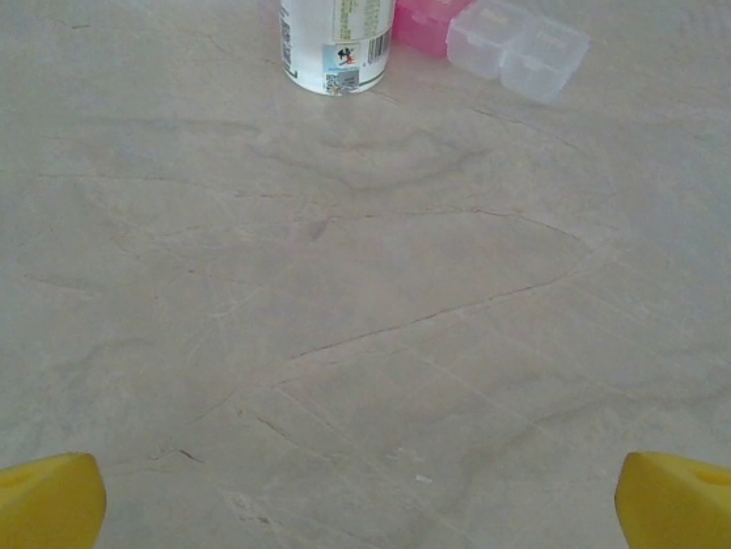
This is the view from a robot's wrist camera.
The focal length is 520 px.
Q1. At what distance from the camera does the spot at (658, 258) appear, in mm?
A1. It's about 194 millimeters away.

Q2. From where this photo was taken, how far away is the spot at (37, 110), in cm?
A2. The spot at (37, 110) sits about 21.5 centimeters away.

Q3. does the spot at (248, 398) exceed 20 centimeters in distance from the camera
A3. No.

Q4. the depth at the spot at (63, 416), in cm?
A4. Looks like 14.1 centimeters.

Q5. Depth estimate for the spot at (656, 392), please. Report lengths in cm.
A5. Roughly 16.1 centimeters.

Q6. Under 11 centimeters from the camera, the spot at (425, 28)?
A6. No.

